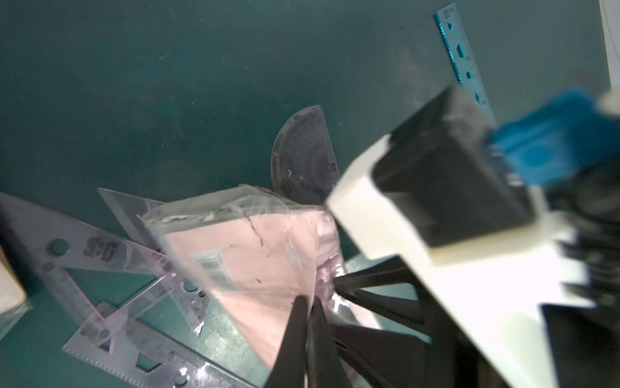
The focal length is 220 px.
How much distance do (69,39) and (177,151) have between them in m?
0.081

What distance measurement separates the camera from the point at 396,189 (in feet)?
0.198

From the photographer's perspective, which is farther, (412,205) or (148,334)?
(148,334)

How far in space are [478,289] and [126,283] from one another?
0.590ft

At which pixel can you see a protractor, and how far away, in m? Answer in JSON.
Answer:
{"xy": [304, 157], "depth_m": 0.174}

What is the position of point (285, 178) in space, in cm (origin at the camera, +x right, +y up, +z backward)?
(-1.7, 0.8, -16.9)

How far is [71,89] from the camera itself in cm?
12.7

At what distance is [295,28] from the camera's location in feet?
0.564

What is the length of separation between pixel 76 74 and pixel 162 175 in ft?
0.230

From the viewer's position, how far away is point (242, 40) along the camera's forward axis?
0.521ft

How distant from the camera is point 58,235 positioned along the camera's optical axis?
12.5 cm

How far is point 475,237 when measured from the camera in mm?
58

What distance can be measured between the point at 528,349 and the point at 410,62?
8.60 inches

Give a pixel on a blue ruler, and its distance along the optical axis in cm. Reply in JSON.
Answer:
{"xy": [462, 57], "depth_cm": 23.2}

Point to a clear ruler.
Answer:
(140, 352)

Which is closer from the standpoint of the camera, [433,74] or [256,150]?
[256,150]

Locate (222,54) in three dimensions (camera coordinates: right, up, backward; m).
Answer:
(-0.060, 0.089, -0.154)

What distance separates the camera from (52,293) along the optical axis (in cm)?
12.4

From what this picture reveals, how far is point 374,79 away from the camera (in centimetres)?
19.6

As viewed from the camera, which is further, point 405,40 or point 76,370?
point 405,40
